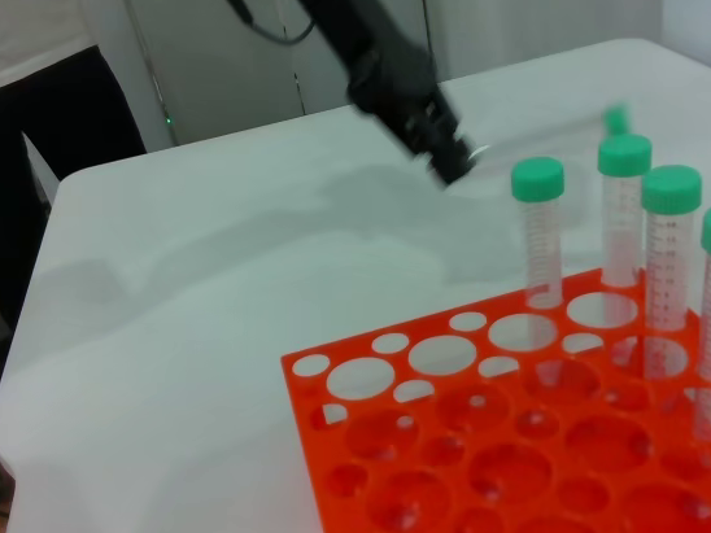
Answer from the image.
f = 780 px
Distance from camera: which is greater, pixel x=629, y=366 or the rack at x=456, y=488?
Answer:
pixel x=629, y=366
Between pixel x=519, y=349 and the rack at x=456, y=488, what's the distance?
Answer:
8.1 centimeters
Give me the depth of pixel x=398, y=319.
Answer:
47.1 centimeters
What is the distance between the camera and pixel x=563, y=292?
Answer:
34.8 centimeters
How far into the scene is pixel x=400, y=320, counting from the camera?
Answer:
46.9 centimeters
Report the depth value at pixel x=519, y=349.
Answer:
33.6 centimeters
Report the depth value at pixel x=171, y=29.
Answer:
206.0 centimeters
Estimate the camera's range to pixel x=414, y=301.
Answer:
48.5 centimeters
